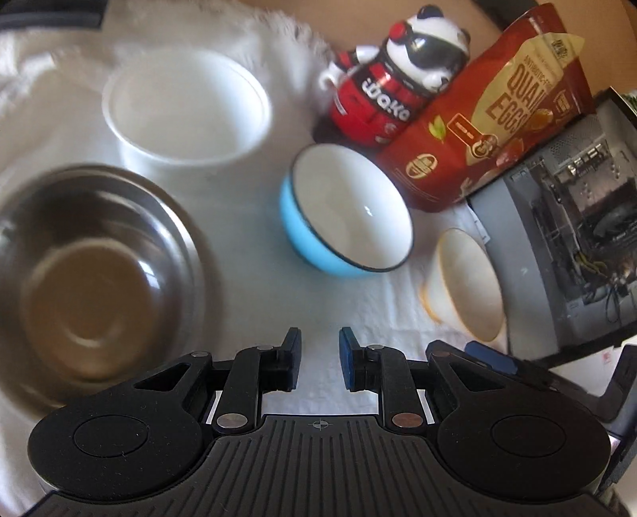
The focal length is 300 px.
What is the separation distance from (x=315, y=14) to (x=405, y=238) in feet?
1.044

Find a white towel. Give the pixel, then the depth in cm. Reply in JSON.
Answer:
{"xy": [239, 254], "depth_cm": 26.1}

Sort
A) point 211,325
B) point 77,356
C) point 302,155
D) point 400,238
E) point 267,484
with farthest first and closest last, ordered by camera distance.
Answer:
point 400,238 > point 302,155 > point 211,325 > point 77,356 > point 267,484

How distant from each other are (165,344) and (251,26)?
1.175 ft

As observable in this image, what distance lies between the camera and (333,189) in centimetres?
32.0

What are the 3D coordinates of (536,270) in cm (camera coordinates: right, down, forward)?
(34.6, 1.4, 38.3)

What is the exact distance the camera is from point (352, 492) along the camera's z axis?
0.040 m

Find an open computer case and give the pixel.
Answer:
(577,238)

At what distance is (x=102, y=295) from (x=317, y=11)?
0.405m

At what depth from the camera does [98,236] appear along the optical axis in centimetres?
18.1

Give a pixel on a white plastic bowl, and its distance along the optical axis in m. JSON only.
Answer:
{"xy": [187, 115], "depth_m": 0.274}

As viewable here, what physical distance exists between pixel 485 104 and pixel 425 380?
0.322 m

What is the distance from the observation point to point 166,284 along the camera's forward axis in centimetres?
19.3

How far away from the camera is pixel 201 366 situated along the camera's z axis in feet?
0.269

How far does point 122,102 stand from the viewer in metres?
0.186

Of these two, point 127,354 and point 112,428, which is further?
point 127,354

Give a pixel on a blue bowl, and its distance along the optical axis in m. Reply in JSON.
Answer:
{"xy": [346, 210], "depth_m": 0.335}

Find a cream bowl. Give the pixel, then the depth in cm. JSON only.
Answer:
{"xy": [465, 286], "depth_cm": 39.0}

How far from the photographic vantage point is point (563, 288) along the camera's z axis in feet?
1.198

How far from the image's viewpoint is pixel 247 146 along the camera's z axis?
216 millimetres

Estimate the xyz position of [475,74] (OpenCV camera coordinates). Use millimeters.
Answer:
(169, -202, 243)

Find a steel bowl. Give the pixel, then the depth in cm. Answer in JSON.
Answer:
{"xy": [92, 270], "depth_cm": 17.6}
